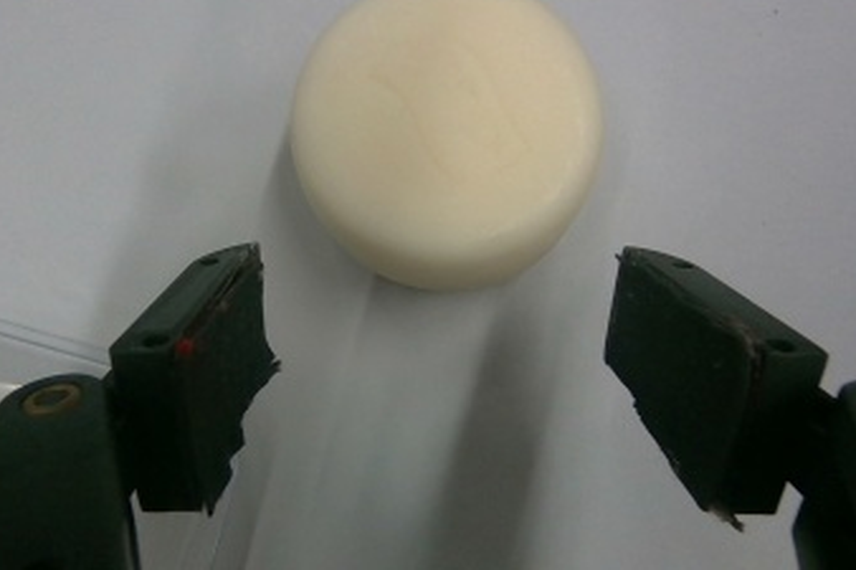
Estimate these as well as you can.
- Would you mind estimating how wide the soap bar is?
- That'd be about 6.4 centimetres.
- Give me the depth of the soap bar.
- Approximately 10.7 centimetres.
